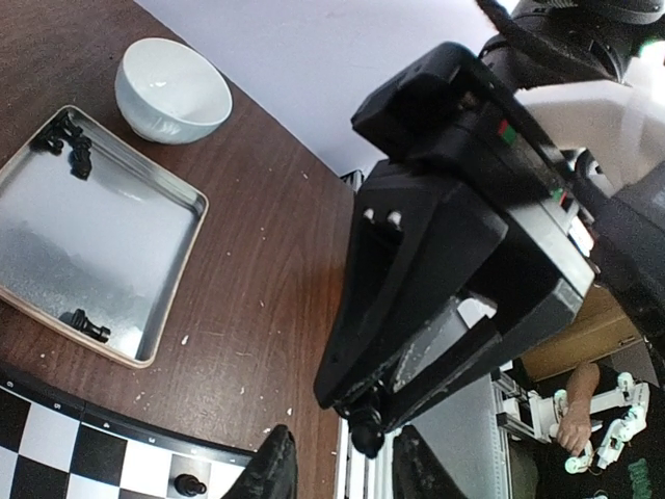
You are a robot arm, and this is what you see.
Can you tell me which is farther away, point column 125, row 108 or point column 529, row 97? Answer in a sentence.

Point column 125, row 108 is deeper.

Can you tell me which is farther away, point column 107, row 241 or point column 376, row 482? Answer in a sentence.

Point column 376, row 482 is deeper.

Can you tell me which is farther away, point column 360, row 242 or point column 486, row 435? Answer in a sentence.

Point column 486, row 435 is deeper.

